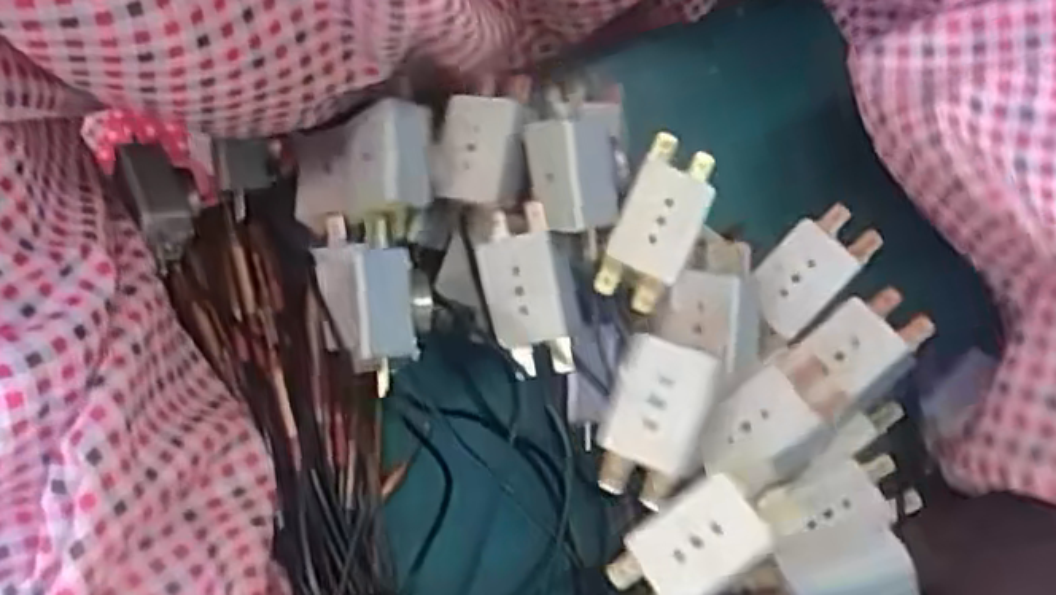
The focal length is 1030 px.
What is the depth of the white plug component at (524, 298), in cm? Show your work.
Edge pixels: (524, 202), (567, 373)
True size: about 6.1 cm
Size in the image = sqrt((567 - 524)^2 + (373 - 202)^2) = 176 px
Distance from the camera = focal length * true size / size in the image = 1030 * 6.1 / 176 = 35.7 cm
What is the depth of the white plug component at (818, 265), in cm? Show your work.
Edge pixels: (877, 232), (778, 339)
True size: about 5.2 cm
Size in the image = sqrt((877 - 778)^2 + (339 - 232)^2) = 146 px
Distance from the camera = focal length * true size / size in the image = 1030 * 5.2 / 146 = 36.7 cm
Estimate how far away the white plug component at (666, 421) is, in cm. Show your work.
Edge pixels: (694, 348), (644, 504)
True size: about 5.1 cm
Size in the image = sqrt((694 - 644)^2 + (504 - 348)^2) = 164 px
Distance from the camera = focal length * true size / size in the image = 1030 * 5.1 / 164 = 32.0 cm
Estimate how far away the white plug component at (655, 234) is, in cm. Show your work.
Edge pixels: (705, 151), (632, 310)
True size: about 6.1 cm
Size in the image = sqrt((705 - 632)^2 + (310 - 151)^2) = 175 px
Distance from the camera = focal length * true size / size in the image = 1030 * 6.1 / 175 = 35.9 cm
